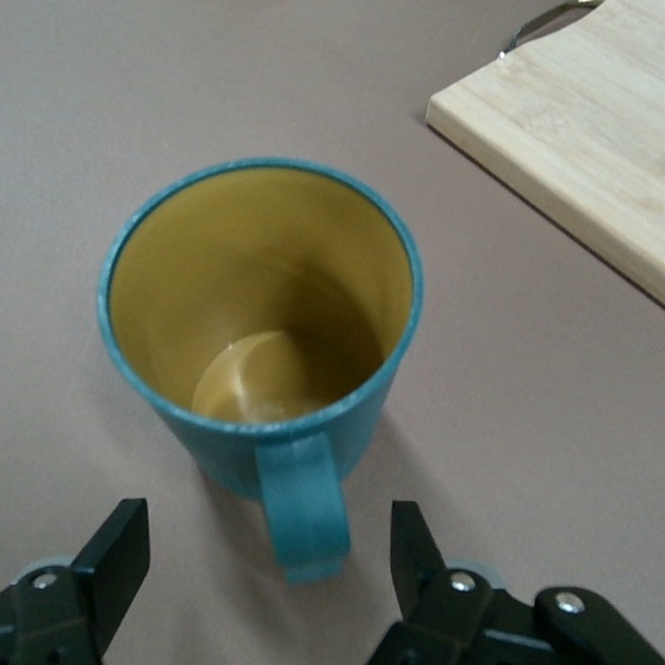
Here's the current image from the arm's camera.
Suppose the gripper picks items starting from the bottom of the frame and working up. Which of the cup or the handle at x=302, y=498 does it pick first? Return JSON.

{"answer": "the handle"}

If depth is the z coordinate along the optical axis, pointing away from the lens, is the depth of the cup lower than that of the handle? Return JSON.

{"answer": "no"}

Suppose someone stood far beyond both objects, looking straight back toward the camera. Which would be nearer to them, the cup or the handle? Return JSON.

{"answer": "the cup"}

